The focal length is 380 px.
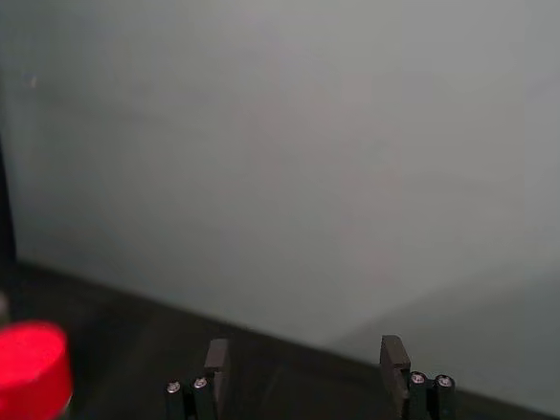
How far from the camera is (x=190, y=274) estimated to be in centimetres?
77.2

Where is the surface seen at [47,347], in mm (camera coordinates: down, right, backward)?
(50, -84, -135)

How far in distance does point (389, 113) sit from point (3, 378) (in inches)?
22.42

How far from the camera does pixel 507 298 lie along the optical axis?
632mm

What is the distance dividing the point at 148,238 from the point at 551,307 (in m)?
0.741

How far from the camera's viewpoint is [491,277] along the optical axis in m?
0.628

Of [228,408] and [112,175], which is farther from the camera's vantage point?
[112,175]

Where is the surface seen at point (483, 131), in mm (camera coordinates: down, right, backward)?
(-117, 305, -561)

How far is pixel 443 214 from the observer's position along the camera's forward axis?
61.5 cm

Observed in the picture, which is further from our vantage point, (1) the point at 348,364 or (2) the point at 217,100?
(2) the point at 217,100

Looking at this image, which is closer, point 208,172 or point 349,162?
point 349,162

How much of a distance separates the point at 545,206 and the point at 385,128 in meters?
0.270

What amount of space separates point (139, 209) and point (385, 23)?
551mm

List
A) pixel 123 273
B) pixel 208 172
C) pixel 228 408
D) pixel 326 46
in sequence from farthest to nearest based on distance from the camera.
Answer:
pixel 123 273, pixel 208 172, pixel 326 46, pixel 228 408

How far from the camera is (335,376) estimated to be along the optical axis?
0.363 metres

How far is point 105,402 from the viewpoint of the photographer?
308mm

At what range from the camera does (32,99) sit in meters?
0.729

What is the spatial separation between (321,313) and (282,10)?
53.5cm

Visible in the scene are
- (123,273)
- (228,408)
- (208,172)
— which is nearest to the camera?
(228,408)

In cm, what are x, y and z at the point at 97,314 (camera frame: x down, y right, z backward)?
(11.1, -19.4, -39.7)

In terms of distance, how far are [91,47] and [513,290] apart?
0.842 m

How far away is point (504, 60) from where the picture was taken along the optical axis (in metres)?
0.526

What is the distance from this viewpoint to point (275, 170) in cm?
66.0
